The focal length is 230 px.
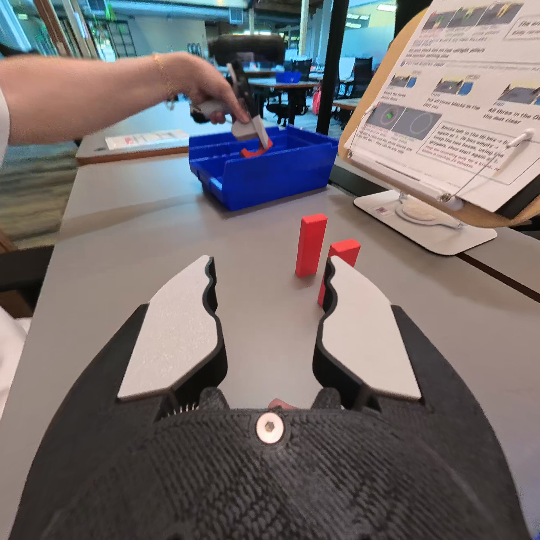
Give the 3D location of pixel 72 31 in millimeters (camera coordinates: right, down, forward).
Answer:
(-3655, -4427, 4203)

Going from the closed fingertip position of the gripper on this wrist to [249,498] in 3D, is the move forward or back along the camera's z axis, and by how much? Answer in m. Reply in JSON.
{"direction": "back", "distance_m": 0.104}

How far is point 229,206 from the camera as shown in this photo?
45.9cm

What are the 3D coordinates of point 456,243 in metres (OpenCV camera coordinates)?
(0.319, -0.045, 0.387)

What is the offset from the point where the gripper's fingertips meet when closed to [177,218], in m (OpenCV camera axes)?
(-0.184, -0.095, 0.304)

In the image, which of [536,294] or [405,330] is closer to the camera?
[405,330]

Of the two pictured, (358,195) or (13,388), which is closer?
(13,388)

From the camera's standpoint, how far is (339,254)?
0.230 meters

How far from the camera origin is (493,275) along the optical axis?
0.336 m

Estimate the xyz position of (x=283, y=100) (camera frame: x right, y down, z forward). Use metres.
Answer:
(0.240, -2.921, 3.906)

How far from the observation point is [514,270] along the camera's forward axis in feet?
1.126

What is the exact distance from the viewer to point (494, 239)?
404 mm

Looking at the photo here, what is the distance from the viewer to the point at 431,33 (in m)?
0.341

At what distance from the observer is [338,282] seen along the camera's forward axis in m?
0.103

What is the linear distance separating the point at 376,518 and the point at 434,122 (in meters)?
0.438

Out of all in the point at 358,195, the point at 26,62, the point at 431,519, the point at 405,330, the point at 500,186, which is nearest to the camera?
the point at 431,519

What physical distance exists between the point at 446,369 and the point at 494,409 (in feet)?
0.738

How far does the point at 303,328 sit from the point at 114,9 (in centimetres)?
794.9

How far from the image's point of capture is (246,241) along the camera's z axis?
39.4 cm

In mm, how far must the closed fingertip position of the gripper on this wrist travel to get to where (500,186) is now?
295

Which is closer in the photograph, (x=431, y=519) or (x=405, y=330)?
(x=431, y=519)

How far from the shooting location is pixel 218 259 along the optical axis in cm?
35.8

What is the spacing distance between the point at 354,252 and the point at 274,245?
0.170 m

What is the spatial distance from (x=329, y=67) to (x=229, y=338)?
0.981 metres

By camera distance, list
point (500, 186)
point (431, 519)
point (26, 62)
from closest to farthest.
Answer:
point (431, 519) → point (500, 186) → point (26, 62)

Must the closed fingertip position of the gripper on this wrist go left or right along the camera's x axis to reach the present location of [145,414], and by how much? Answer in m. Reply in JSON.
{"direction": "left", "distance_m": 0.031}

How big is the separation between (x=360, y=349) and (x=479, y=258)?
42.6 centimetres
